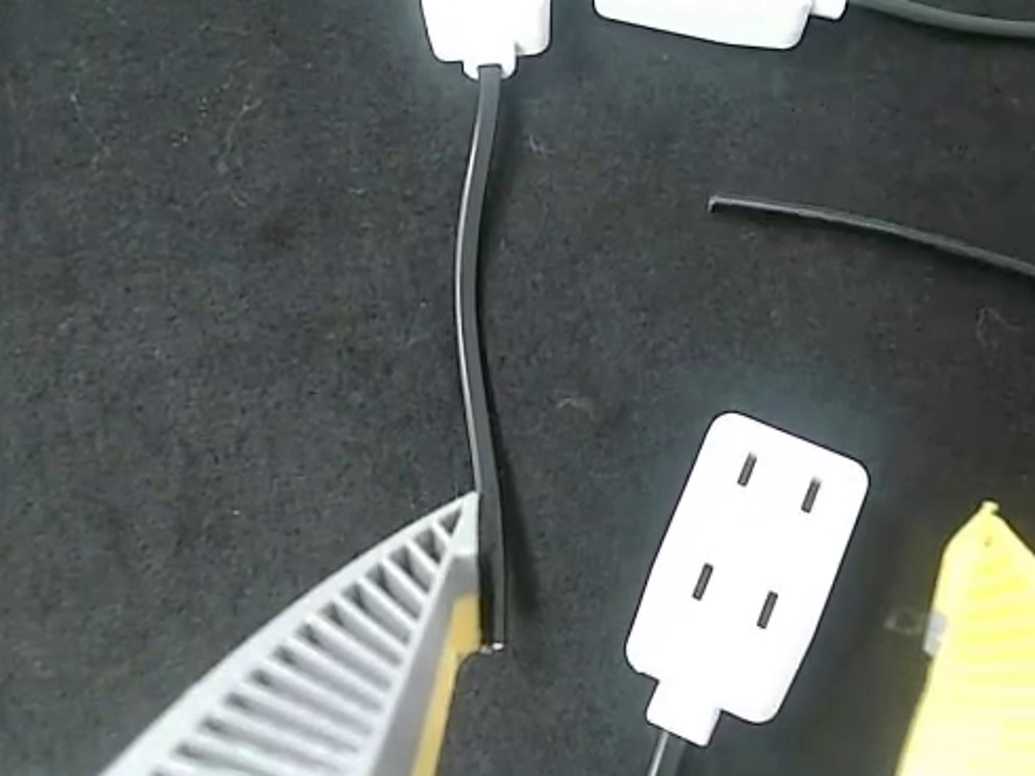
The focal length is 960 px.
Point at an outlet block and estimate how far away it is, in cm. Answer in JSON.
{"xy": [751, 574], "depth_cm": 16.3}
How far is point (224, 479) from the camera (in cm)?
19.6
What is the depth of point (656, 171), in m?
0.210
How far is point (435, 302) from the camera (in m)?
0.205
